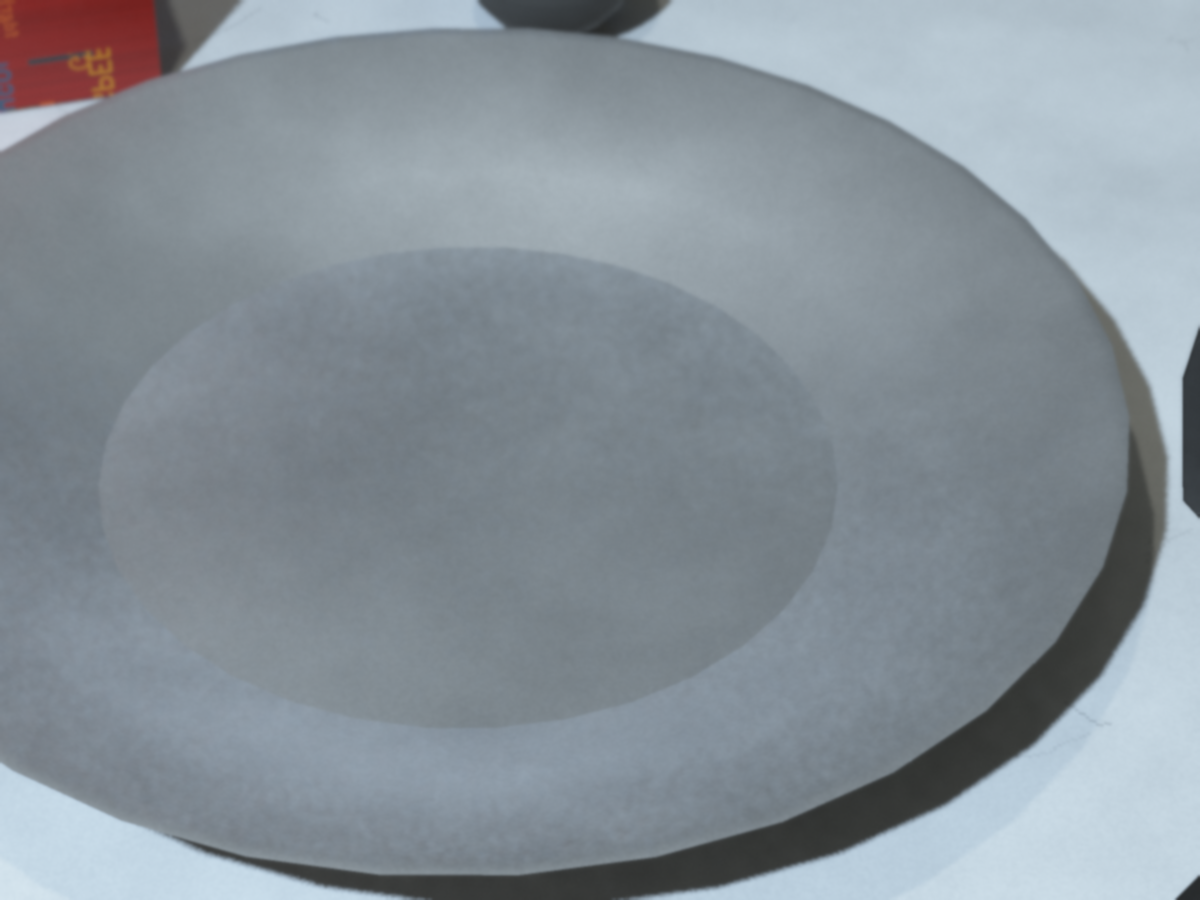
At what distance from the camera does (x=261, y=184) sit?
0.561 metres

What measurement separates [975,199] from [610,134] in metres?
0.077

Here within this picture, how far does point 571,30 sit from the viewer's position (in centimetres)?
61.4

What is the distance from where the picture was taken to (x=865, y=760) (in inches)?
16.91

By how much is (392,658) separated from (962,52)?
0.740 feet

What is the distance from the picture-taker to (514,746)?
45.4 cm

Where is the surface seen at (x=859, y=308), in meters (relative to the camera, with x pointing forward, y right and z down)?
(0.537, 0.049, -0.027)

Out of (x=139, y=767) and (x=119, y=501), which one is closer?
(x=139, y=767)

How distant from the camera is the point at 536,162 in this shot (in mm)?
570

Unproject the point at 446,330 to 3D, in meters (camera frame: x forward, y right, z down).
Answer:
(0.539, -0.029, -0.023)

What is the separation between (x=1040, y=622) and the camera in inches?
17.82

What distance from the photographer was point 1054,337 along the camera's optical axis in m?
0.512

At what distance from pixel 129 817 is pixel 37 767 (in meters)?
0.018

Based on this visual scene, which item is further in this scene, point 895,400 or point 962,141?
point 962,141

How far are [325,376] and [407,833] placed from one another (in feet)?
0.425

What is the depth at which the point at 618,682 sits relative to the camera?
468 millimetres

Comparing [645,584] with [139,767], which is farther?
[645,584]
